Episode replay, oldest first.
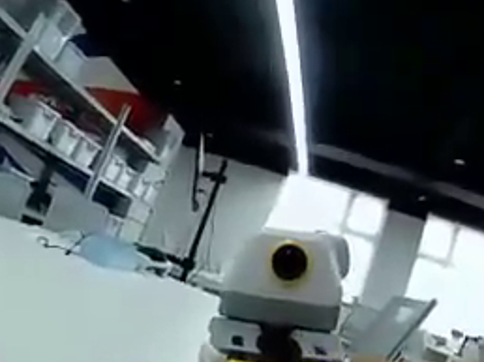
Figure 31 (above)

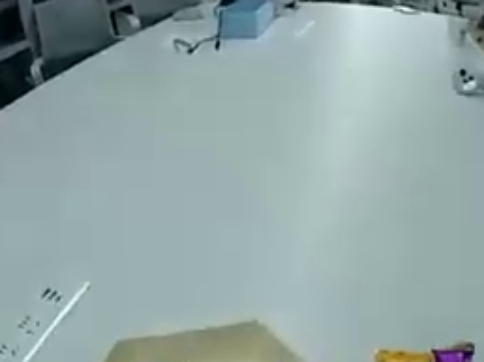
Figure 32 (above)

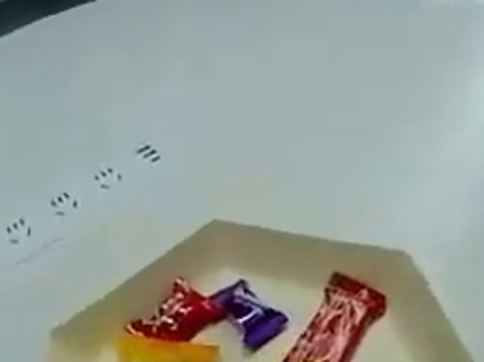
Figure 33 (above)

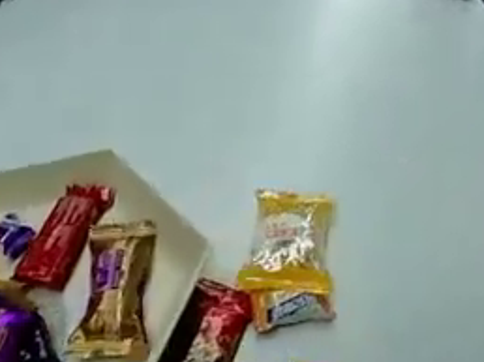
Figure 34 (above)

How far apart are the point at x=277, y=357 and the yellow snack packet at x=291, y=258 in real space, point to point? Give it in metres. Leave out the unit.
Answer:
0.05
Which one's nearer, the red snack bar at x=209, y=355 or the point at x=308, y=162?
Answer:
red snack bar at x=209, y=355
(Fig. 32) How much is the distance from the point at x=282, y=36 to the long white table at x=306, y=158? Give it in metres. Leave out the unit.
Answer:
0.70
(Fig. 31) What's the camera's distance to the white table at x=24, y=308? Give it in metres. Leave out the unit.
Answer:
0.46
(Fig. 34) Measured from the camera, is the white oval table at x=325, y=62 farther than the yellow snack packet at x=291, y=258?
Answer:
yes
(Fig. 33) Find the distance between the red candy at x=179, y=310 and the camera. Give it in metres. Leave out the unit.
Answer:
0.19
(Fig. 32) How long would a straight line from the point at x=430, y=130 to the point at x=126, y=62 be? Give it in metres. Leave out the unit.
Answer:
0.80
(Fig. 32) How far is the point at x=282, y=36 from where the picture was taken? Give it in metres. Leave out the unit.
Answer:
1.11
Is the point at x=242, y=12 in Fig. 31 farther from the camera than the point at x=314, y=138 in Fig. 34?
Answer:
yes
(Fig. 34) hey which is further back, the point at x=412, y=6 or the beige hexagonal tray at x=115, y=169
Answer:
point at x=412, y=6
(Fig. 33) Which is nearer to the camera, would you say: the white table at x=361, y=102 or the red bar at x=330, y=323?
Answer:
red bar
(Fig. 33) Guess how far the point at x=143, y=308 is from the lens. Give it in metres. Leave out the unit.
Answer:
0.20
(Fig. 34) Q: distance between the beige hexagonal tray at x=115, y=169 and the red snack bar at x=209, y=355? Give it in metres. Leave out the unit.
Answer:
0.14
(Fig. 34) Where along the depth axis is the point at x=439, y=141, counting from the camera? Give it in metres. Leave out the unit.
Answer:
0.30
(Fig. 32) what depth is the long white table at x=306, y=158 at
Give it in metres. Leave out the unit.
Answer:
0.54
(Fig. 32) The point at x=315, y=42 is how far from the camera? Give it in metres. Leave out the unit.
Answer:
1.04
